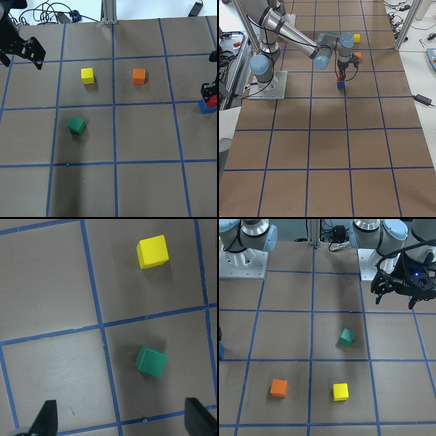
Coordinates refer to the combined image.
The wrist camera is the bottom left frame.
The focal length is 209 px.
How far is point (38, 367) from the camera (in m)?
0.48
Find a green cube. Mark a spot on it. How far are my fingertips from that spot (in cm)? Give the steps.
Where the fingertips would meet: at (119, 403), depth ~ 16.0 cm
Green cube: at (152, 362), depth ~ 43.3 cm
Forward = object depth - fingertip depth = 43.3 - 16.0 = 27.3 cm
Right of the fingertips ~ 8.8 cm
Down from the fingertips ~ 1.5 cm
Total distance = sqrt(forward**2 + right**2 + down**2) = sqrt(27.3**2 + 8.8**2 + 1.5**2) = 28.7 cm
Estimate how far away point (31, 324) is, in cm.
47.4
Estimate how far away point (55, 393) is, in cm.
49.1
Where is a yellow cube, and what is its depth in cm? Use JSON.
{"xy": [153, 252], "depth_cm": 41.3}
